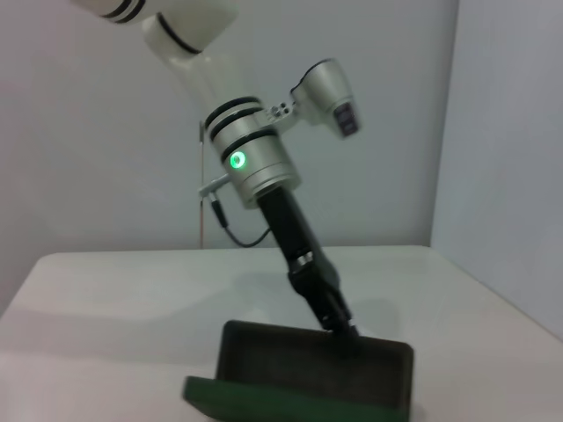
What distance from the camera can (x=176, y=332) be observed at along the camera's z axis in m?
0.541

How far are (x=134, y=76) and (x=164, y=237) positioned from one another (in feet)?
0.727

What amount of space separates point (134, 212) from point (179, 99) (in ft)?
0.543

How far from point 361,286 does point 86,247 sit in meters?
0.374

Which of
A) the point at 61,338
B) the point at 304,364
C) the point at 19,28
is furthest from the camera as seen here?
the point at 19,28

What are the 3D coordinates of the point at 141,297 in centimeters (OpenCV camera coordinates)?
(-16.7, 9.7, 60.9)

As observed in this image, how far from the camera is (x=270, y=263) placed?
2.414 feet

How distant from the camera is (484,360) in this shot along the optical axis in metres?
0.542

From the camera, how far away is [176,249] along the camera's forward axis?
0.760m

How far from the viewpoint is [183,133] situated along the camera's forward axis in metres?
0.708

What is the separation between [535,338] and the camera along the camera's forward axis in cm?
59.1

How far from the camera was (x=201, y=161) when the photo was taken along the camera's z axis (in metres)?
0.725

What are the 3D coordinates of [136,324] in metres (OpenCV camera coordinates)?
(-0.155, 0.115, 0.550)

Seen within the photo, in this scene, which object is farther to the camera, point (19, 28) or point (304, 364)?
point (19, 28)

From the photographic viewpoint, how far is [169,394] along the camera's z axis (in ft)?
1.473

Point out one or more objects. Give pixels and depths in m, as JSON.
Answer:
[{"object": "case", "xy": [308, 368], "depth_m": 0.421}]

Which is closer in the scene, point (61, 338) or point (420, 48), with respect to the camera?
point (61, 338)

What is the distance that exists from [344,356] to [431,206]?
1.517 ft
